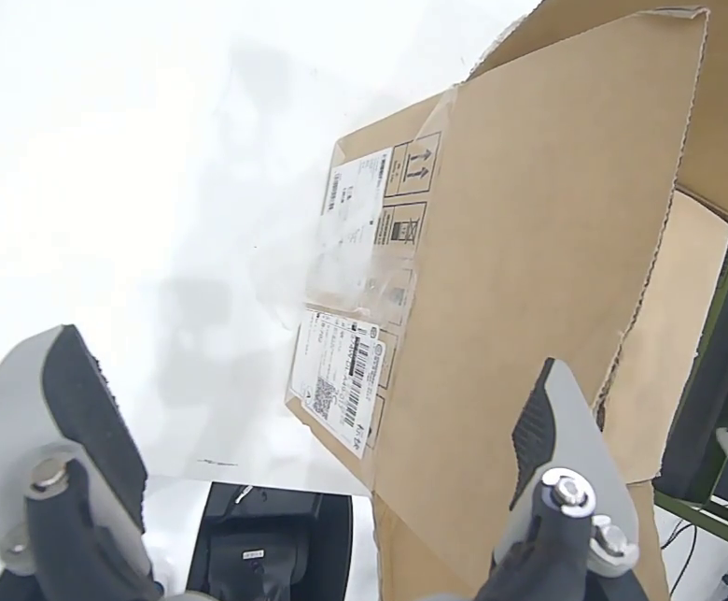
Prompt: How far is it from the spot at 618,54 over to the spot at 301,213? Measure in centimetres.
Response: 26.1 centimetres

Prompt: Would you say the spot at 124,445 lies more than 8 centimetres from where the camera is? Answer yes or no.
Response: yes

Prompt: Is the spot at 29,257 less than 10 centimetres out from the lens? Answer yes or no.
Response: no

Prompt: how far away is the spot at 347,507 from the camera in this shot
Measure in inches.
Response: 31.5 inches

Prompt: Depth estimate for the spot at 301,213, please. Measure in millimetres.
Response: 384 millimetres

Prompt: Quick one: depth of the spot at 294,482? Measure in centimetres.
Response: 41.2 centimetres

